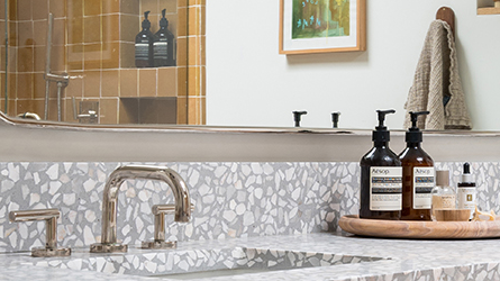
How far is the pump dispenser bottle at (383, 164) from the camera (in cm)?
211.1
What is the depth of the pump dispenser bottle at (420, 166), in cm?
219.5
